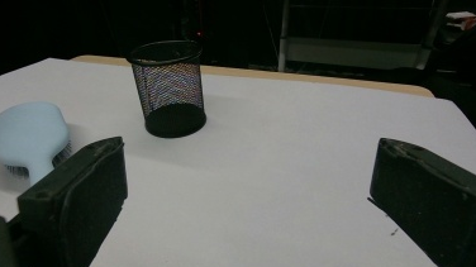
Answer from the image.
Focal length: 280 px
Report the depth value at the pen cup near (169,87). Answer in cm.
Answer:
about 31.0 centimeters
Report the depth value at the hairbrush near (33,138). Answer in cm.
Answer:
about 28.6 centimeters
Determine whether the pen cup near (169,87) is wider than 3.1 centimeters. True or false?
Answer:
true
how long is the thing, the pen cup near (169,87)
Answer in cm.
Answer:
about 12.4 centimeters
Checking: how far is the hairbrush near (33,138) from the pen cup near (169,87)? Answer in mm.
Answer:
about 150 millimeters
